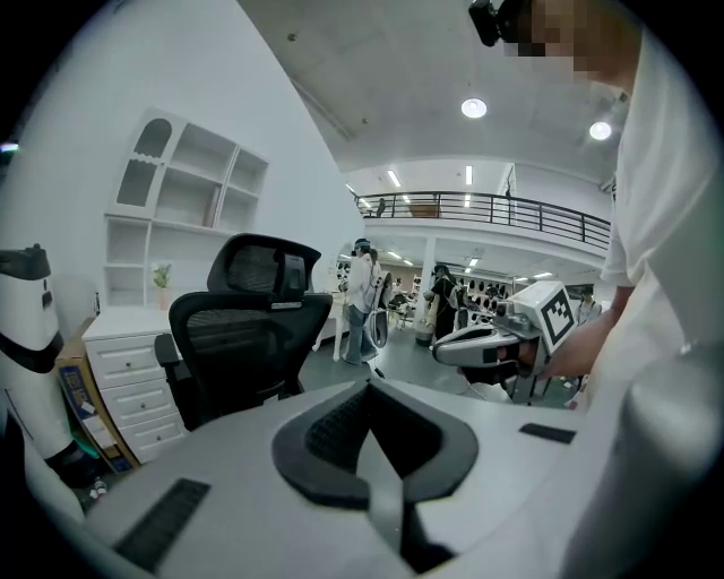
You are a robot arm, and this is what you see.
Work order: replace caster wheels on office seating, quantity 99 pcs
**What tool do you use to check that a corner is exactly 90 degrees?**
A try square

**Say whether the surface at (415,333) sits closer to the lens than the surface at (235,319) does. True or false?**
false

**Which is the far one, the chair at (243,329) or the surface at (350,276)?**
The surface at (350,276) is the more distant one.

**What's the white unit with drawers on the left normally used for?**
It's normally used for storing things in its drawers and on its shelves.

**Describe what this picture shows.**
A fisheye wrist view of a bright white indoor space with a black mesh office chair, a white cabinet with shelves, a person holding a device with a square marker, and other people in the background under a railed balcony.

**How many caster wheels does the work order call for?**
The work order calls for 99 pcs.

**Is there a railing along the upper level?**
Yes, a dark railing runs along the upper level.

